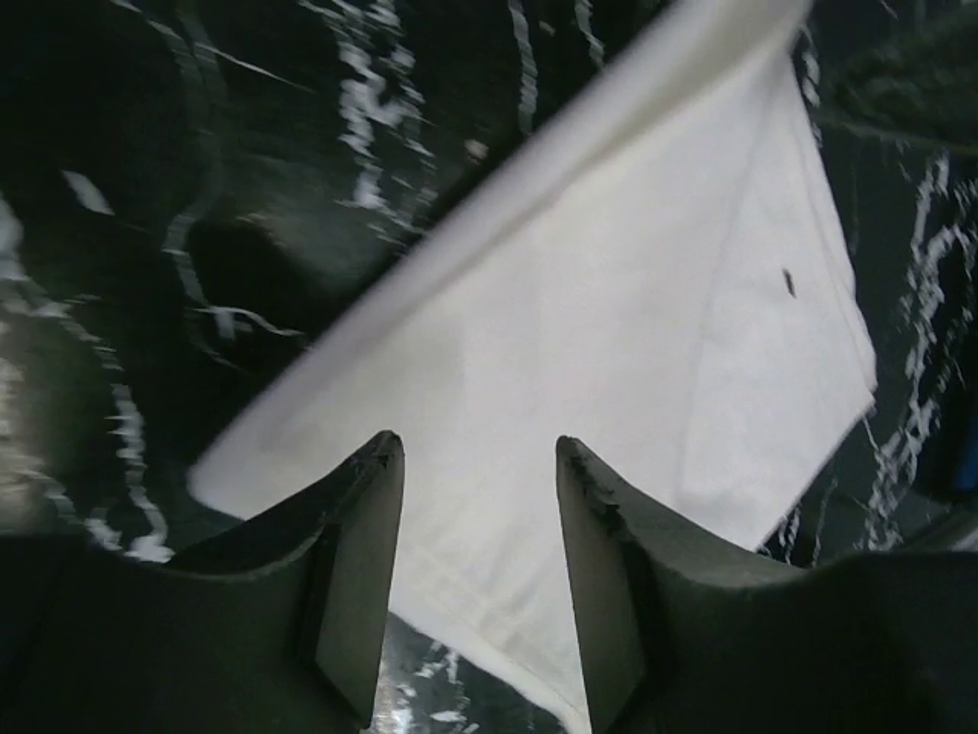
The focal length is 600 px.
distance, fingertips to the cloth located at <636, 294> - 10.5 cm
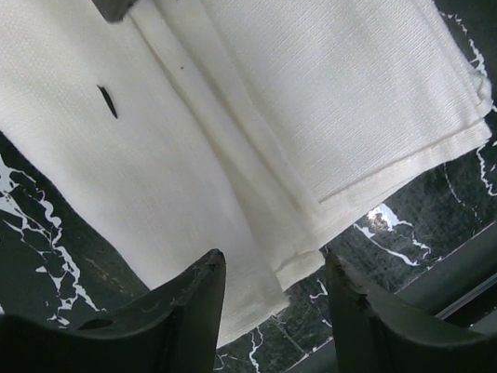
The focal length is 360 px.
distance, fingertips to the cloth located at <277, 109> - 6.4 cm
